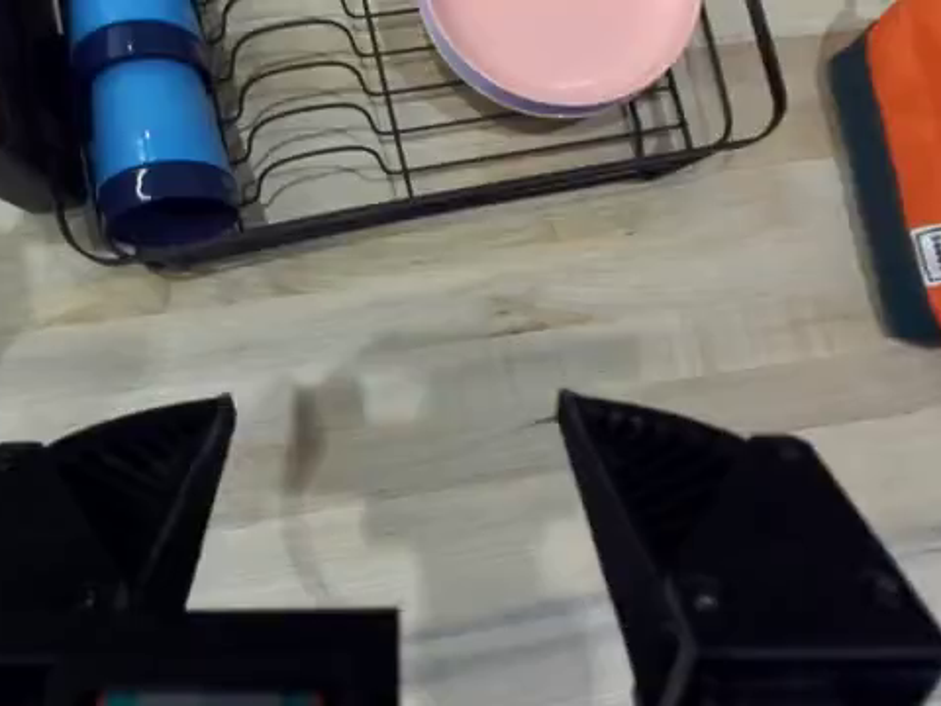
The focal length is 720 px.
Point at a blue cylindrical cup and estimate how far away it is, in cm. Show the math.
Location: (149, 108)
Edges: (86, 129), (215, 107)
Size in pixels = √((215 − 86)² + (129 − 107)²) = 131 px
Real size ≈ 7.0 cm
Distance from the camera = focal length × real size / size in pixels = 720 × 7.0 / 131 = 38.5 cm
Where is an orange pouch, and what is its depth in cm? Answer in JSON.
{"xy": [928, 167], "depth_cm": 44.3}
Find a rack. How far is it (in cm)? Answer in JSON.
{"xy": [496, 136], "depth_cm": 48.0}
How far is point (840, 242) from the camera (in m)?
0.49
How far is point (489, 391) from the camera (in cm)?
46.1
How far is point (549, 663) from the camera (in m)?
0.44
